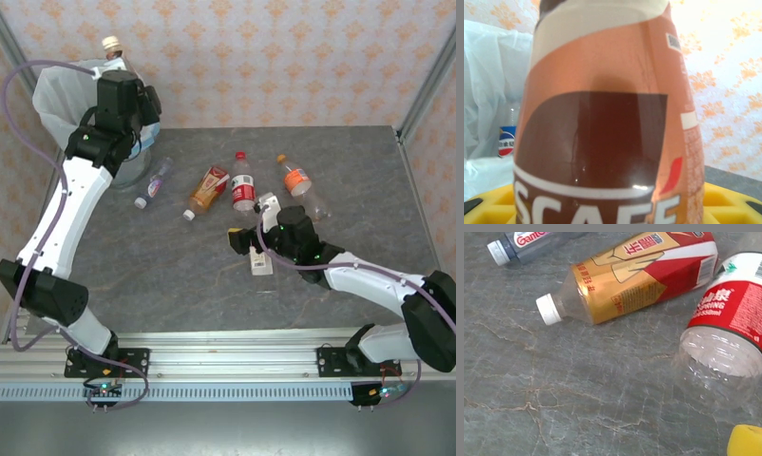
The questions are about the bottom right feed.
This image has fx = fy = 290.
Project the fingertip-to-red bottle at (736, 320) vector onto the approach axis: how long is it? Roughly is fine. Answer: 122mm
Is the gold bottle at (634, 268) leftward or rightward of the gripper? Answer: right
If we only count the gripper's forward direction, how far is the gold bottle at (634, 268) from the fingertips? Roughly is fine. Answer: 194mm
